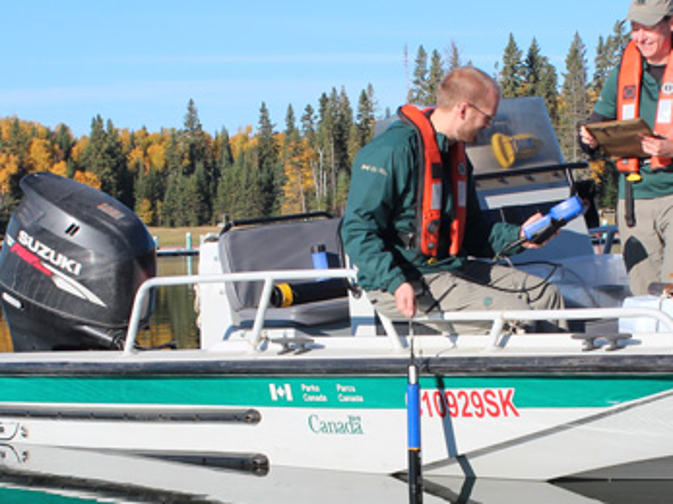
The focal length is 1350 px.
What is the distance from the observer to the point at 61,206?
8.30 metres

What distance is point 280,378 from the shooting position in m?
6.84

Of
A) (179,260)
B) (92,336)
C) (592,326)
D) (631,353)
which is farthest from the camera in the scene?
(179,260)

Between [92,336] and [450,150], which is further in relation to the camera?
[92,336]

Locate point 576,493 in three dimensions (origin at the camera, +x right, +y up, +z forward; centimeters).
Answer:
(117, -117, 648)

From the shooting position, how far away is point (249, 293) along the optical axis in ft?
26.2

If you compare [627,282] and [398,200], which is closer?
[398,200]

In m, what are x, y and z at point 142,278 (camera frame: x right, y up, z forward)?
(-1.15, -0.16, 8.16)

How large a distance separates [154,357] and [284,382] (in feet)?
2.71

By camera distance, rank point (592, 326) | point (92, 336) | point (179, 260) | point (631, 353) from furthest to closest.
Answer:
point (179, 260) > point (92, 336) > point (592, 326) > point (631, 353)

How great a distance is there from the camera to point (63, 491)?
7262mm

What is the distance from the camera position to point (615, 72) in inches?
289

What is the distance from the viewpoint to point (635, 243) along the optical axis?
24.5 feet

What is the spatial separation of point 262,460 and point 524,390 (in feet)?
5.47

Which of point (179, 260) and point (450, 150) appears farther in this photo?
point (179, 260)

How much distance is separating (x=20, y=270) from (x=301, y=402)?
8.03 feet

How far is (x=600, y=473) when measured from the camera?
663 cm

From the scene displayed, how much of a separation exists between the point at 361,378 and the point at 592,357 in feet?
3.99

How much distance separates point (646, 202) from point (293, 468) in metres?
2.40

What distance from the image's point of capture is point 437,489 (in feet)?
22.0

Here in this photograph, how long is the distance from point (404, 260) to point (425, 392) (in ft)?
2.12

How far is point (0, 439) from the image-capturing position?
27.0ft

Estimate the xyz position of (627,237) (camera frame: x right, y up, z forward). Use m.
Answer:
(1.65, 0.08, 7.56)
